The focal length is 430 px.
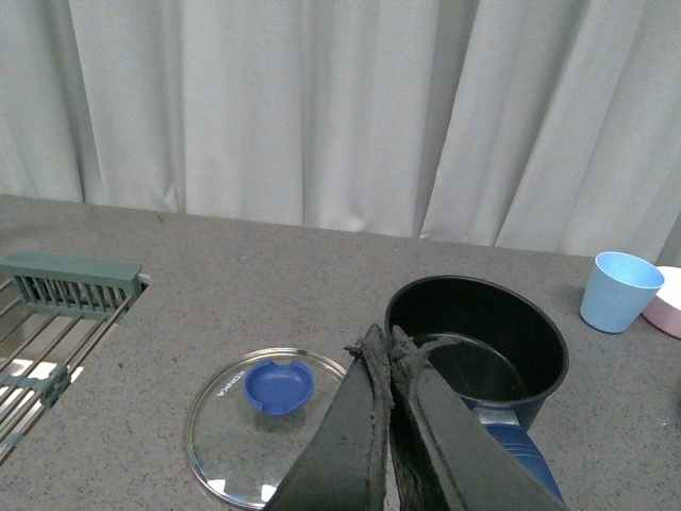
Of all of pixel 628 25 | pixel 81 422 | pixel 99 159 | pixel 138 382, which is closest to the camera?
pixel 81 422

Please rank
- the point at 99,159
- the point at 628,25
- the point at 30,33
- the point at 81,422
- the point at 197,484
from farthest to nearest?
the point at 99,159 > the point at 30,33 > the point at 628,25 > the point at 81,422 > the point at 197,484

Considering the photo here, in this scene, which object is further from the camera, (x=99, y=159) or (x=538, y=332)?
(x=99, y=159)

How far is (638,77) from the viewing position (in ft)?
1.82

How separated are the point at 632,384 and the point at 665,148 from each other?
34.6 cm

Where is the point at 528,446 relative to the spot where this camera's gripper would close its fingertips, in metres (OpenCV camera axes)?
(0.122, 0.112, 0.195)

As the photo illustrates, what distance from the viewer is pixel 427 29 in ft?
1.75

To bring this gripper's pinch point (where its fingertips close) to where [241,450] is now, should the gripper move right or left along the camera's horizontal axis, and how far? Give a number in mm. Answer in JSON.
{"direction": "left", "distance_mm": 98}

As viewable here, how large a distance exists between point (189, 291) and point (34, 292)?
25.6 cm

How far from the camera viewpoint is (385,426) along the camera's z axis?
0.07 metres

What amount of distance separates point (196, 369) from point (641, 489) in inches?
17.09

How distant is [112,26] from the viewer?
0.58 m

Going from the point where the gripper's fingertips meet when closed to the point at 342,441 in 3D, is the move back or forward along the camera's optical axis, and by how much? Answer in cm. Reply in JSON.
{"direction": "back", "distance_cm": 3.7}

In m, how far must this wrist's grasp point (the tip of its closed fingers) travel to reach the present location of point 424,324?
0.40

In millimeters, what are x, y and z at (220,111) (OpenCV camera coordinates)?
(-177, -224, 628)

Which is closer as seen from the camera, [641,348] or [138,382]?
[138,382]

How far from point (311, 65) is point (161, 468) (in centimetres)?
51.5

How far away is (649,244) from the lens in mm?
681

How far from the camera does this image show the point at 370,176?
25.84 inches

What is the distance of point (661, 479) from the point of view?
1.243 feet

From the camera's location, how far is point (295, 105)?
1.994 feet

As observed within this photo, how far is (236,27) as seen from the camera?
563 millimetres

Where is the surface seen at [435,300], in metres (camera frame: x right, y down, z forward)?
(0.107, 0.043, 0.476)

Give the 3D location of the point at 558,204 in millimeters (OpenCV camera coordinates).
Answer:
(335, -88, 648)

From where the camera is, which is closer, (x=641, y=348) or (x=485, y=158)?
(x=641, y=348)

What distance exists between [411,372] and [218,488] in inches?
13.01

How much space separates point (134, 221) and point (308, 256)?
0.30 metres
